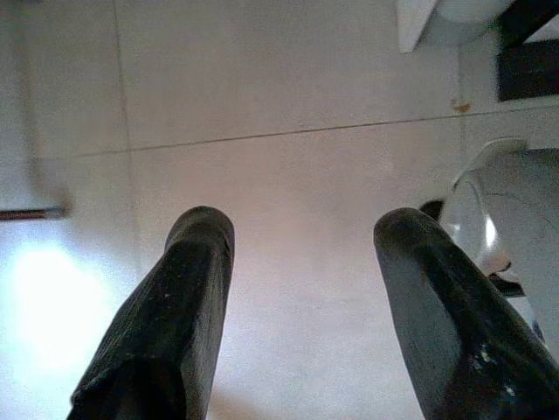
is point <304, 45> closer than 260 millimetres to the camera
Yes or no?
No.
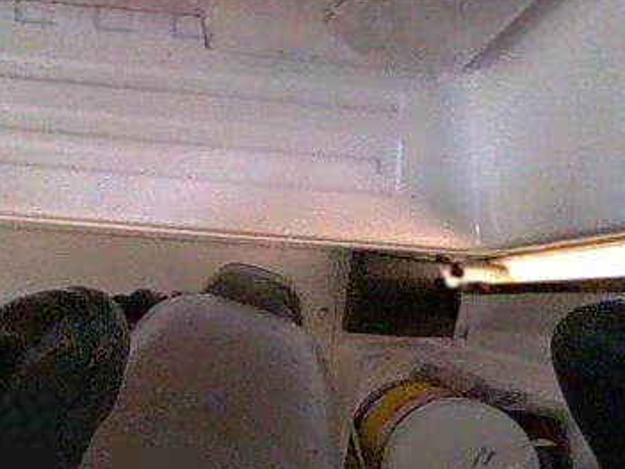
is point <100, 179> closer than 300 millimetres to the camera
Yes or no?
No.
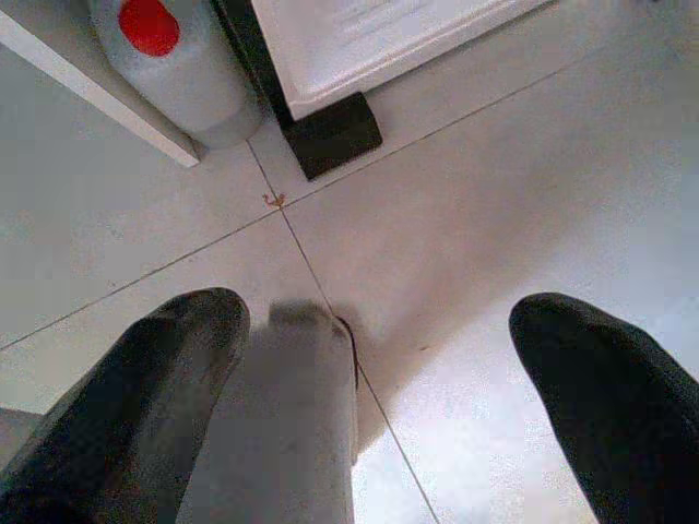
is point <163, 143> closer than 1000 millimetres to the camera
Yes or no?
Yes.
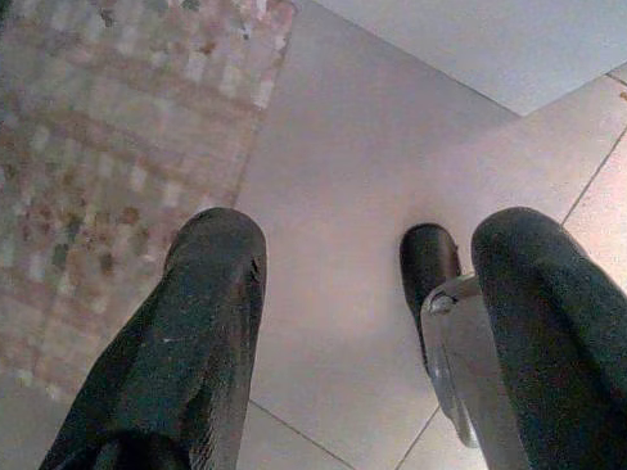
is point <613, 9> closer than 600 millimetres to the camera
Yes or no?
Yes.
